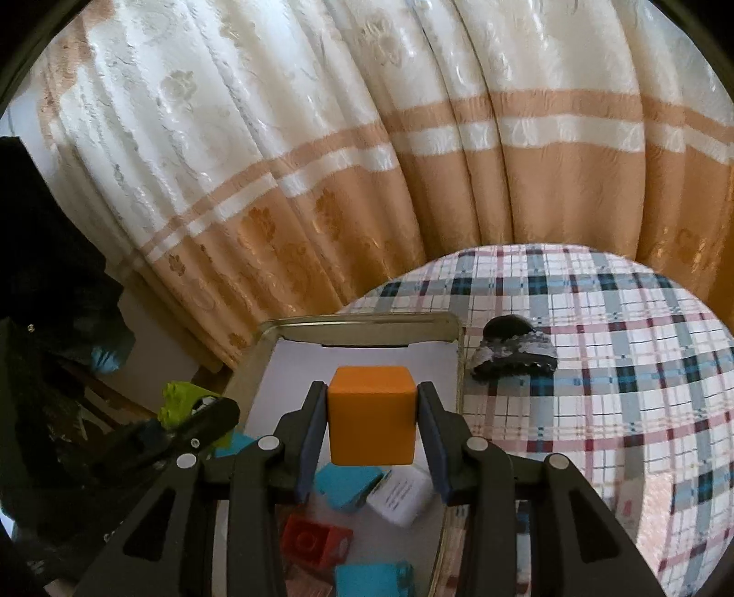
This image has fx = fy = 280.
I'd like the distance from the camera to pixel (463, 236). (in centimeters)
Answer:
Roughly 37.1 centimeters
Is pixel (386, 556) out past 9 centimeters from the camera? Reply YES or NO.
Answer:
YES
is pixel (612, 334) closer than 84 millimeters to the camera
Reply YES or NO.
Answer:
NO
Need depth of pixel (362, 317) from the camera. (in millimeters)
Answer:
Roughly 249 millimeters
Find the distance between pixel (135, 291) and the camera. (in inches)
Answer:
Roughly 32.9 inches
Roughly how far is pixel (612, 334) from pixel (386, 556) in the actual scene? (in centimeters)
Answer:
Roughly 25.8 centimeters
